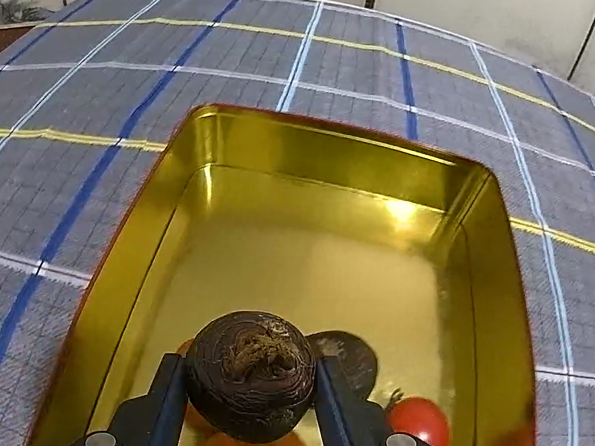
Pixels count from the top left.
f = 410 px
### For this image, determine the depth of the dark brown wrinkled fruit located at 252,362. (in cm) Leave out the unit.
10.3

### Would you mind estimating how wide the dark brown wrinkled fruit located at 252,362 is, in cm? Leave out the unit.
3.4

